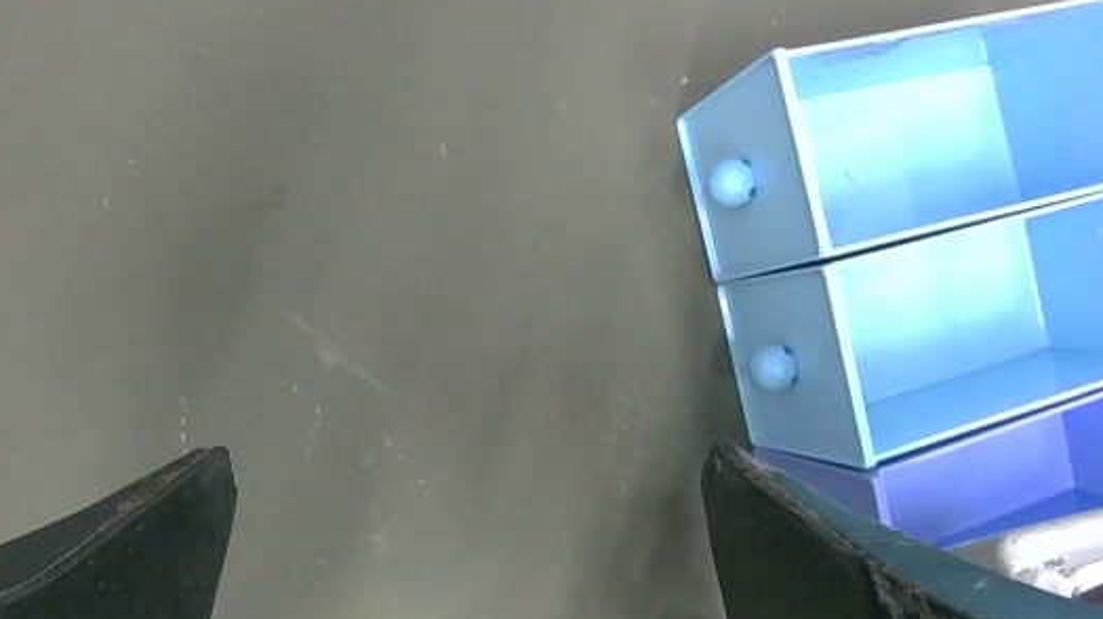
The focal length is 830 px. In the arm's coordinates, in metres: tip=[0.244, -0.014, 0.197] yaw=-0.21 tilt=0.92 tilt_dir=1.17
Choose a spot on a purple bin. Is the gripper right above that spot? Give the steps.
Purple bin: at (1049, 466)
Where the gripper would land: (358, 425)
Error right in the picture ≈ 0.334 m
Error up in the picture ≈ -0.024 m
Picture right, in the arm's axes = (cos(yaw), sin(yaw)) = (cos(-0.21), sin(-0.21)) = (0.978, -0.208)
Picture up, in the arm's axes = (-sin(yaw), cos(yaw)) = (0.208, 0.978)
Move = error right × picture right + error up × picture up = 0.334 × (0.978, -0.208) + (-0.024) × (0.208, 0.978) = (0.322, -0.093) m
Goal = tip + move = (0.244, -0.014) + (0.322, -0.093) = (0.566, -0.107) m
Distance to move = √(0.322² + (-0.093)²) = 0.335 m
Lined up (within 0.02 m)? 0.335 ≥ 0.02, so no
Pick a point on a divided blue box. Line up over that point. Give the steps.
Divided blue box: at (853, 146)
Where the gripper would land: (358, 425)
Error right in the picture ≈ 0.222 m
Error up in the picture ≈ 0.124 m
Picture right, in the arm's axes = (cos(yaw), sin(yaw)) = (cos(-0.21), sin(-0.21)) = (0.978, -0.208)
Picture up, in the arm's axes = (-sin(yaw), cos(yaw)) = (0.208, 0.978)
Move = error right × picture right + error up × picture up = 0.222 × (0.978, -0.208) + 0.124 × (0.208, 0.978) = (0.243, 0.075) m
Goal = tip + move = (0.244, -0.014) + (0.243, 0.075) = (0.487, 0.061) m
Distance to move = √(0.243² + 0.075²) = 0.254 m
Lined up before moving (within 0.02 m)? 0.254 ≥ 0.02, so no
